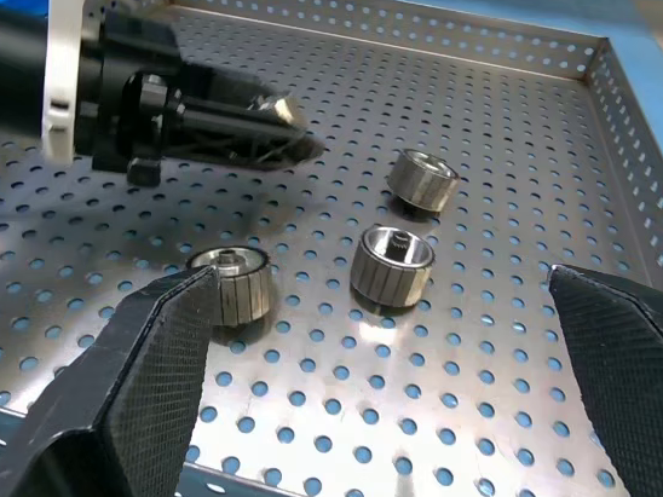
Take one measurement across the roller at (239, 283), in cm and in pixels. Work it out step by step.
Actual size ≈ 3.6 cm
Edges: (222, 246), (257, 320)
Size in pixels = √((257 − 222)² + (320 − 246)²) = 82 px
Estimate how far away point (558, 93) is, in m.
0.414
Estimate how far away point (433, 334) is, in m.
0.219
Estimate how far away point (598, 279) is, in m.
0.086
